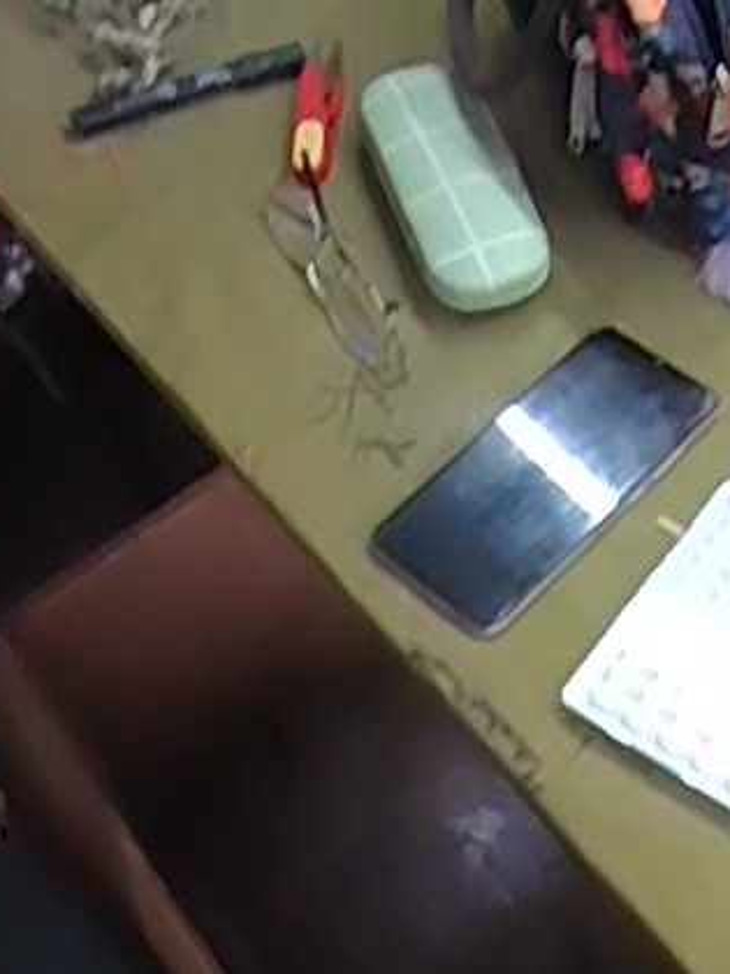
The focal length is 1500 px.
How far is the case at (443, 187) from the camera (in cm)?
74.0
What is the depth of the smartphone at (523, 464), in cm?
66.8
